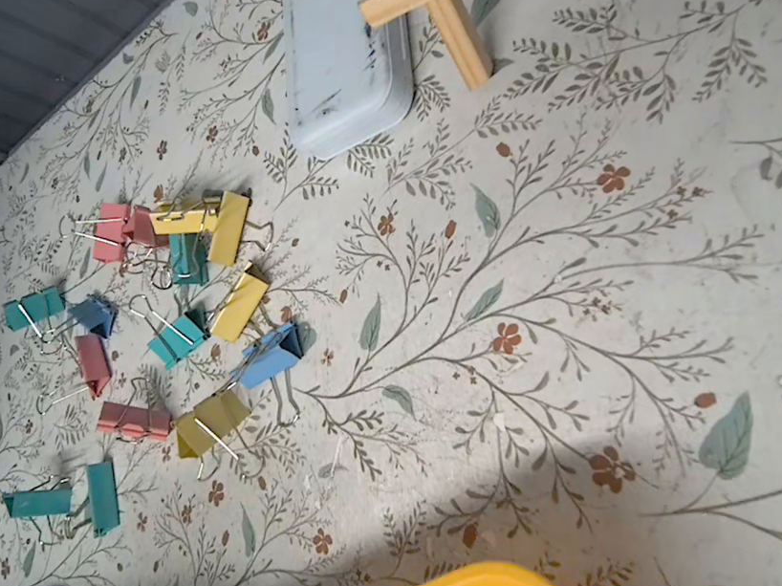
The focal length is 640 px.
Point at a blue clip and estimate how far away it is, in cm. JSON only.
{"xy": [277, 353], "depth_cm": 41.9}
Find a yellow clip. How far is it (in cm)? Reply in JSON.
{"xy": [227, 237], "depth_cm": 48.8}
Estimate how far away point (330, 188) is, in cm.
44.4
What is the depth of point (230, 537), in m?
0.440
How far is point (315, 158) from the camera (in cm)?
44.4
